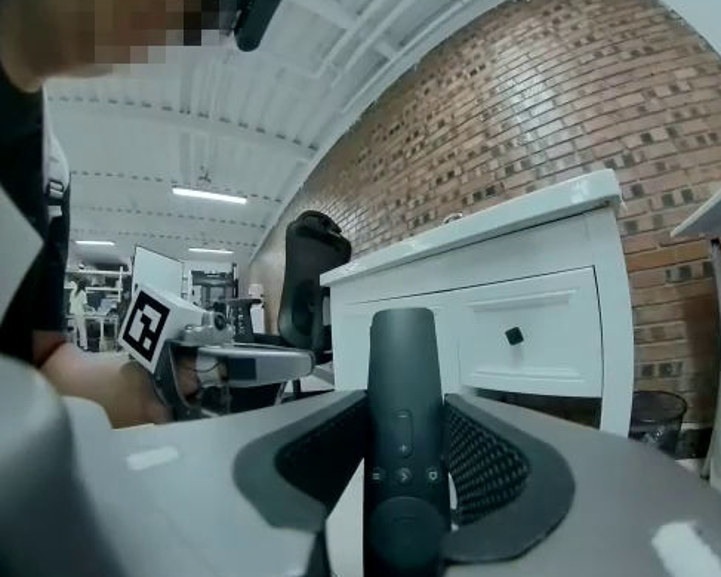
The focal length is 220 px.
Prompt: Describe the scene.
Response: A gripper holds a dark remote upright in front of a white desk with a drawer, in a large room with a brick wall and a white ceiling. A black office chair stands by the desk, and someone on the left is close to another device with a black-and-white square marker. More furniture and another person are visible in the background.

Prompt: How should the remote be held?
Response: Grip it gently but securely by its sides, avoiding pressure on the buttons.

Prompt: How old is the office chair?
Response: Can't tell from the photo.

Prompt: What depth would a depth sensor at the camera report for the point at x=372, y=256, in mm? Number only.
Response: 689

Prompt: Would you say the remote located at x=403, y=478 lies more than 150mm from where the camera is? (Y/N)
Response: N

